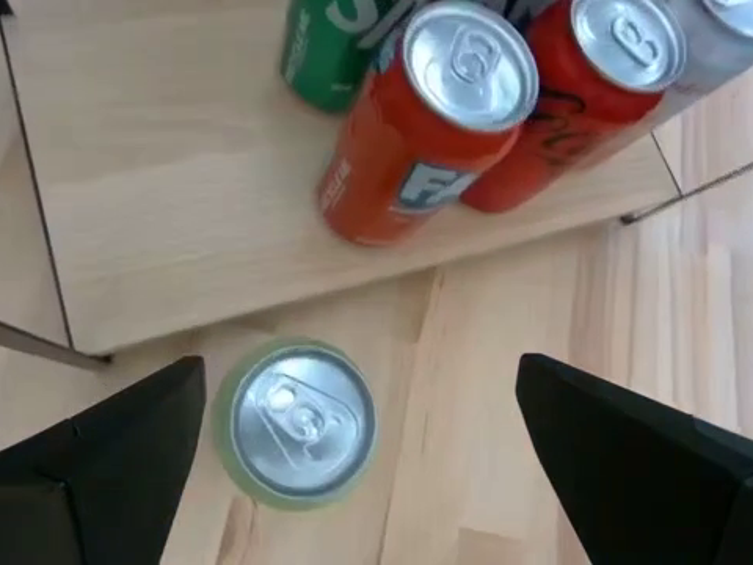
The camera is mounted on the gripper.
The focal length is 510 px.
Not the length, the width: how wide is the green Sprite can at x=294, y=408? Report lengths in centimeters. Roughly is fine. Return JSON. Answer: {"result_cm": 6}
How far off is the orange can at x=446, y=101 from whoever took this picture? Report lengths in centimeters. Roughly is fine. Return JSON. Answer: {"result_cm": 18}
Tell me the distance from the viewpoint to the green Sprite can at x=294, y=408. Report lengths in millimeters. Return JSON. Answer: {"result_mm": 182}
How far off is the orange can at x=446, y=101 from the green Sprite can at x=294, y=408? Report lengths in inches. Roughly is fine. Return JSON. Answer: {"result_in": 5}
